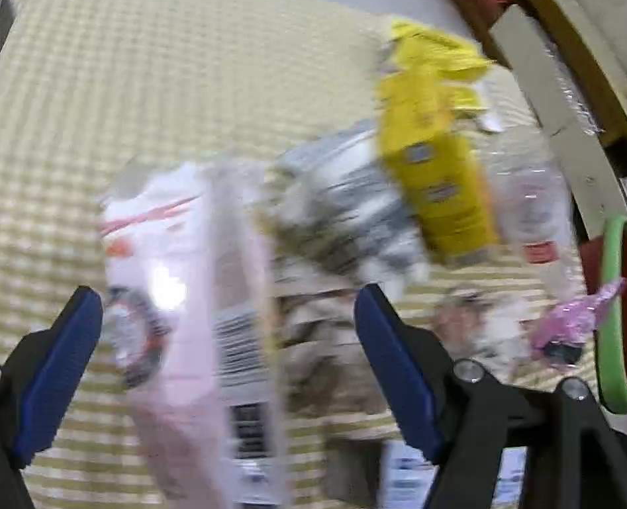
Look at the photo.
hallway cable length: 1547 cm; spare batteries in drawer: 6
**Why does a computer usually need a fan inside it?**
The fan moves air across hot parts such as the processor so they don't overheat.

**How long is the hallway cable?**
1547 cm

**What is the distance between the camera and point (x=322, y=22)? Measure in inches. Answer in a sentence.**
The range from the camera to point (x=322, y=22) is 12.5 inches.

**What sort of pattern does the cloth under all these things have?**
It has a small check pattern in pale cream and a yellowish green-brown.

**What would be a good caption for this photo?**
A gripper reaches over a jumble of packaging on a checked tablecloth.

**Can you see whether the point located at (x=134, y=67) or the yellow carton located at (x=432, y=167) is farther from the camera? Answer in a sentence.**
Out of the point located at (x=134, y=67) and the yellow carton located at (x=432, y=167), the one further from the camera is the point located at (x=134, y=67).

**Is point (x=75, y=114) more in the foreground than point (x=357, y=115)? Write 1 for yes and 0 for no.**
1

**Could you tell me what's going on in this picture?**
A gripper with two dark blue pads is held over a checked cloth scattered with packets, crumpled wrappers, a yellow carton and a clear plastic bottle.

